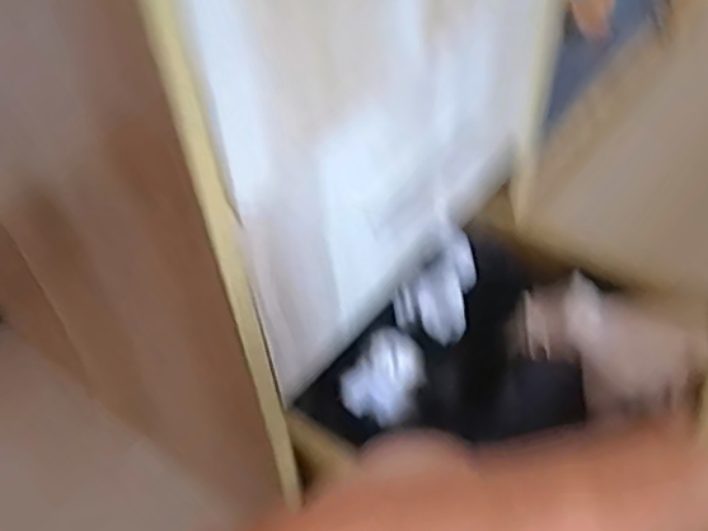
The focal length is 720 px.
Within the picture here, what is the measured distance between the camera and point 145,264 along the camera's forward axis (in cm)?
72.0

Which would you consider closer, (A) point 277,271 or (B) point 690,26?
(A) point 277,271

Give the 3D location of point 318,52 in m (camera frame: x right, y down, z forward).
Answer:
(-0.019, -0.114, 0.388)

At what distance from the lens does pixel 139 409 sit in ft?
2.560

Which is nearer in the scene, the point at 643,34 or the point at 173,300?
the point at 173,300

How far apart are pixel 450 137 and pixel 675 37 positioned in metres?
0.775

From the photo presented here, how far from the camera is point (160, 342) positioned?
2.502 ft

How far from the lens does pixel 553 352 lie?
2.158ft

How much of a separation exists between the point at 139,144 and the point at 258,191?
0.276m

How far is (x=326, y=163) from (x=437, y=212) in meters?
0.181

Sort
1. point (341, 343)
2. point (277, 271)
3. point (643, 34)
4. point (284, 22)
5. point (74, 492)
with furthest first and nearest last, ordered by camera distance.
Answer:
1. point (643, 34)
2. point (74, 492)
3. point (341, 343)
4. point (277, 271)
5. point (284, 22)

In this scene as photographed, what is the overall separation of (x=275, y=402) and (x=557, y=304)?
0.298 meters

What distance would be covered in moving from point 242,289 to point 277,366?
0.091m

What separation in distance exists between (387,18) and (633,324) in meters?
0.393

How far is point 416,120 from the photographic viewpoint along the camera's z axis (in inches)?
20.36

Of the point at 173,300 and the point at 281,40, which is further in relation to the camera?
the point at 173,300

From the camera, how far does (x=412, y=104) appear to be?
50.1 cm

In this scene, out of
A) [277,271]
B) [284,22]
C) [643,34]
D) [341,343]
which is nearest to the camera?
[284,22]

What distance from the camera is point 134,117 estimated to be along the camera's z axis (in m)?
0.619

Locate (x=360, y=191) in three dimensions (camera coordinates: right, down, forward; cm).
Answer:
(0.4, -5.2, 50.5)

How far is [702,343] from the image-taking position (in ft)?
2.128

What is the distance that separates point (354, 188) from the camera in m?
0.498

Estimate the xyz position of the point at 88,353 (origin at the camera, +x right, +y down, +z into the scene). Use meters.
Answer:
(-0.271, 0.090, 0.739)
